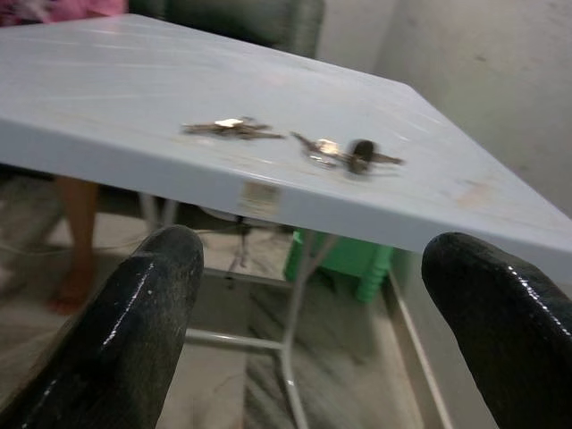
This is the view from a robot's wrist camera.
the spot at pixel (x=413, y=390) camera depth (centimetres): 100
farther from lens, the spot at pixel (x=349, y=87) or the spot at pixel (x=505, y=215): spot at pixel (x=349, y=87)
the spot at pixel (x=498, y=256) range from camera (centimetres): 8
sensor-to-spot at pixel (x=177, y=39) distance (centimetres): 74
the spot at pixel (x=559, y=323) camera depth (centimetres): 6
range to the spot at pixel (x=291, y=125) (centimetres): 44
